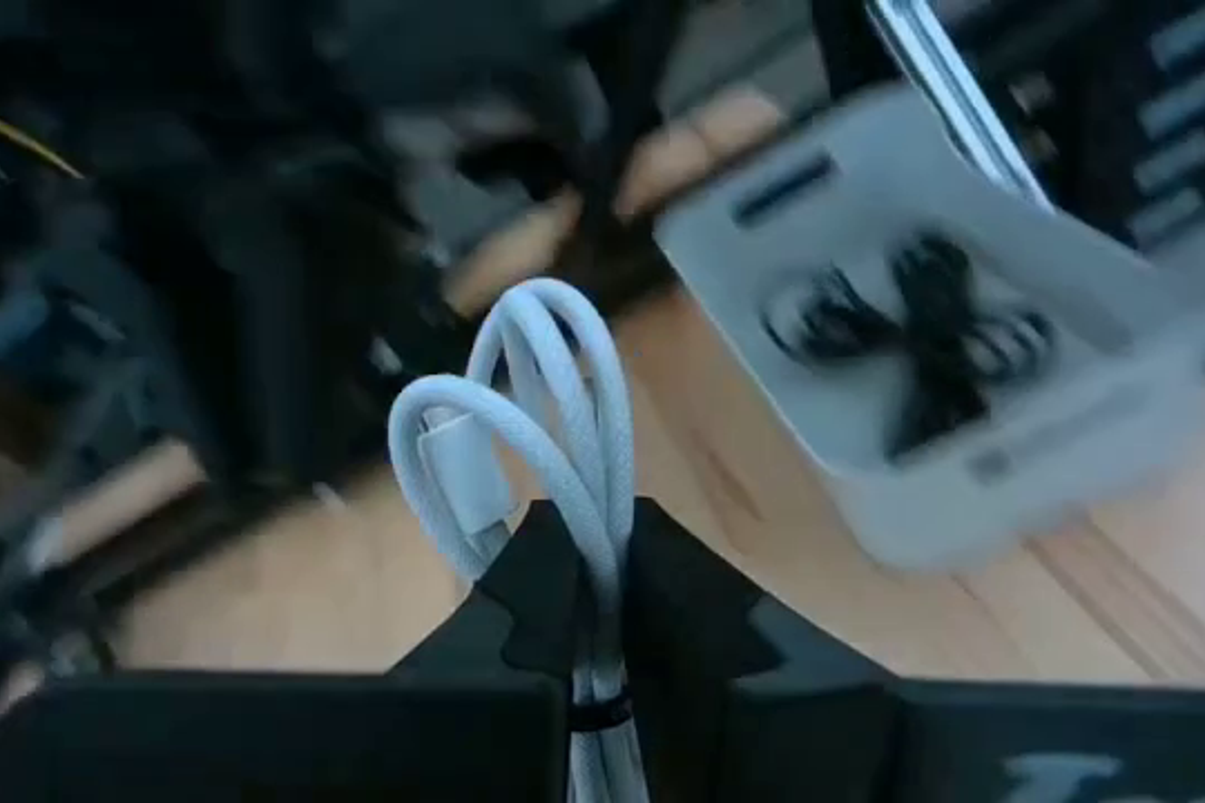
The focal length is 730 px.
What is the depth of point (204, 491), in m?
0.56
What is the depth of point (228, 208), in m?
0.17
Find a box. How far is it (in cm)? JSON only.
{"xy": [866, 181], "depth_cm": 36.6}
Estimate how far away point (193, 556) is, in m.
0.53
